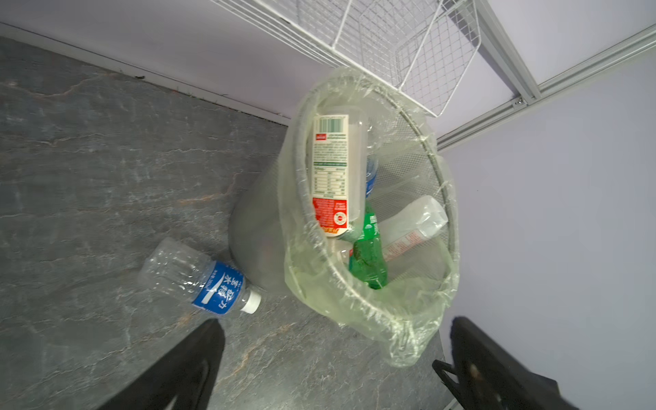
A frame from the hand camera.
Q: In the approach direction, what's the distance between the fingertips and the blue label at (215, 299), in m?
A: 0.165 m
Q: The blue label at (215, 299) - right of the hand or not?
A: no
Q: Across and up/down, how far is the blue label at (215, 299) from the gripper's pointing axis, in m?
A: left: 0.160 m, then down: 0.169 m
